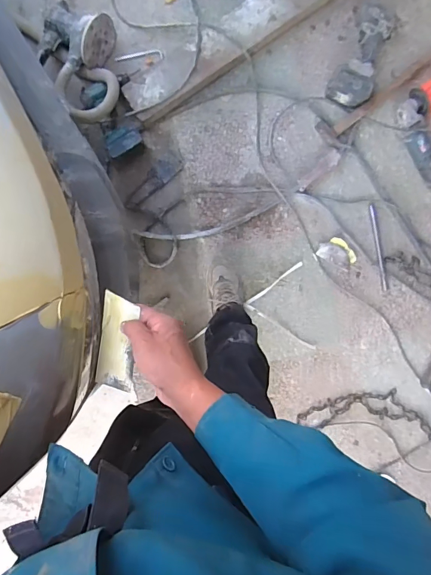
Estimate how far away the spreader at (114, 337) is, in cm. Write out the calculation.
Edge pixels: (121, 297), (114, 388)
True span across the line of sight ~ 12.8 cm
Span in pixels = sqrt((121 - 114)**2 + (388 - 297)**2) = 91 px
Focal length ~ 400 px
Depth = focal length * true span / span in pixels = 400 * 12.8 / 91 = 56.3 cm
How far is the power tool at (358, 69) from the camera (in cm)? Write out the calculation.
Edge pixels: (382, 7), (342, 108)
True span across the line of sight ~ 32.3 cm
Span in pixels = sqrt((382 - 342)**2 + (108 - 7)**2) = 109 px
Depth = focal length * true span / span in pixels = 400 * 32.3 / 109 = 118.5 cm
